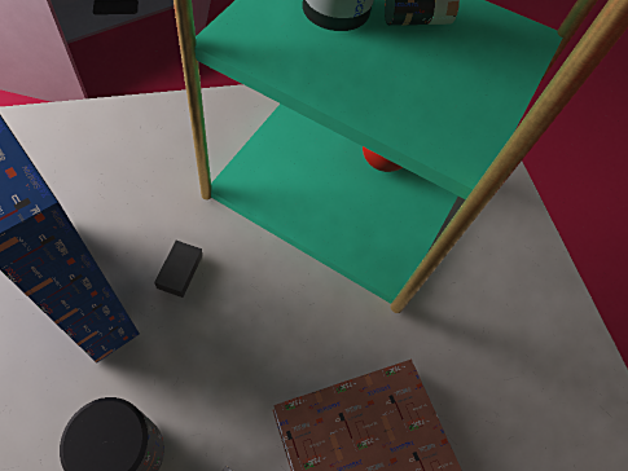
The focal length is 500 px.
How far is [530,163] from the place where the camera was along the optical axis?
158.6cm

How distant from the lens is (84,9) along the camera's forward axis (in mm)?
1678

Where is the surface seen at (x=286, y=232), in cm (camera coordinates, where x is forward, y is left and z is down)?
(64.7, 3.6, -0.5)

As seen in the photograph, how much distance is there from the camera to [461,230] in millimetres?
444

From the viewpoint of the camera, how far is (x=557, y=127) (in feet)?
5.478

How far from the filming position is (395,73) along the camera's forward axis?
1.507 ft

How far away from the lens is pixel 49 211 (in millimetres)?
321

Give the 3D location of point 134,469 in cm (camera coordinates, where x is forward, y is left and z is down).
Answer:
(42.0, 15.1, 19.6)

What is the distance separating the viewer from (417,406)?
55.0cm

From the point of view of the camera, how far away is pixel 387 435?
1.749 ft

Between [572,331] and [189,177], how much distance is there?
1.726 ft

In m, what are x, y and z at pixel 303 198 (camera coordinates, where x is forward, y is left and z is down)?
(0.673, 0.015, -0.050)

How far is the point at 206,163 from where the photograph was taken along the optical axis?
60.4cm
